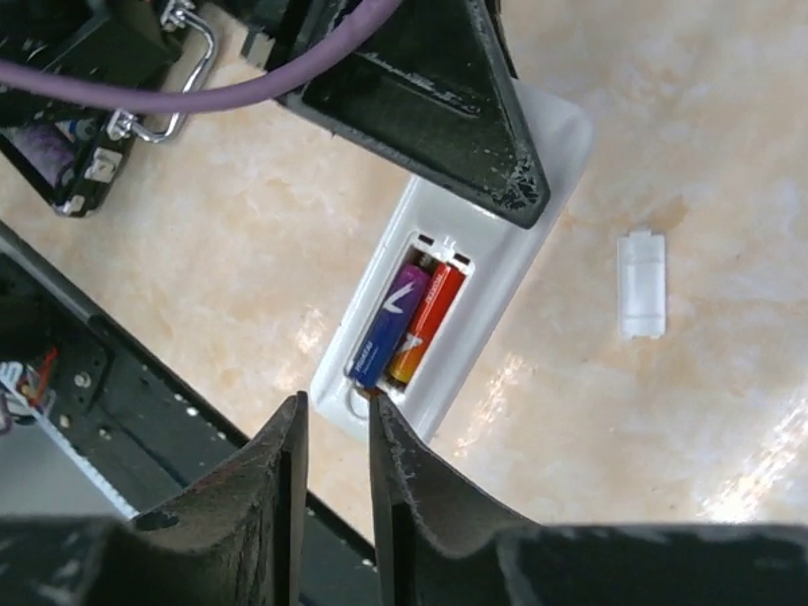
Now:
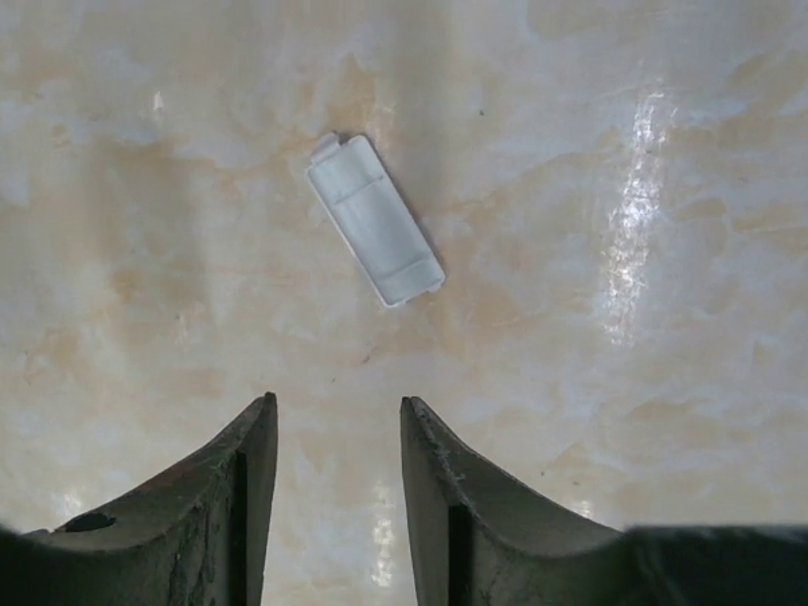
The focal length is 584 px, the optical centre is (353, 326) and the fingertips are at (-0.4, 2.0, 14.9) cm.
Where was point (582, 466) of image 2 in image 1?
[683, 496]
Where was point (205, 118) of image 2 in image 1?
[577, 186]
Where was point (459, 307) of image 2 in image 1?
[661, 355]
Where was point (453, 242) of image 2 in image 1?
[680, 316]
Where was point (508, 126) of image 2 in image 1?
[749, 271]
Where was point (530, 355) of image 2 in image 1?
[689, 405]
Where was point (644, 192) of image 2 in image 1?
out of view
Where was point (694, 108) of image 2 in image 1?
out of view
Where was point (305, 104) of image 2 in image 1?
[640, 205]
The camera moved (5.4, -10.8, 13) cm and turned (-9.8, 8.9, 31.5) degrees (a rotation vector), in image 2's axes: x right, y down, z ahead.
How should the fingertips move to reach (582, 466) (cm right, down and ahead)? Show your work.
Match in image 1: (683, 496)
Lens distortion: small
With the camera's turn undone = (683, 496) rotated by (9.8, -8.9, -31.5) degrees = (584, 232)
Disparity in y = 232 - 466 = -234 px
Pixels from centre = 232 - 326 = -94 px
Depth = (focal length * move down - pixels from centre * move ahead) / disparity = (584 * (-10.8) - (-94) * 13) / (-234) = (-6307.2 - (-1222)) / (-234) = -5085.2 / (-234) = 21.7 cm
Right of the camera = (x - centre x) * depth / focal length = (582 - 353) * 21.7 / 584 = 8.5 cm
Down from the camera = (y - centre y) * depth / focal length = (466 - 326) * 21.7 / 584 = 5.2 cm
From the fingertips = (right, down, depth) - fingertips = (8.5, 5.2, 21.7) - (-0.4, 2.0, 14.9) = (8.9, 3.2, 6.8) cm
Between the fingers? no
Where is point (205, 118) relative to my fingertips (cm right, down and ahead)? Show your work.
Match in image 1: (577, 186)
Lens distortion: small
With the camera's turn undone = (577, 186) rotated by (9.8, -8.9, -31.5) degrees = (359, 8)
Disparity in x = 359 - 205 = 154 px
Pixels from centre = 359 - 353 = 6 px
Depth = (focal length * move right - pixels from centre * move ahead) / disparity = (584 * 5.4 - 6 * 13) / 154 = (3153.6 - 78) / 154 = 3075.6 / 154 = 20.0 cm
Right of the camera = (x - centre x) * depth / focal length = (205 - 353) * 20.0 / 584 = -5.1 cm
Down from the camera = (y - centre y) * depth / focal length = (118 - 326) * 20.0 / 584 = -7.1 cm
From the fingertips = (right, down, depth) - fingertips = (-5.1, -7.1, 20.0) - (-0.4, 2.0, 14.9) = (-4.7, -9.1, 5.1) cm
Between the fingers? no
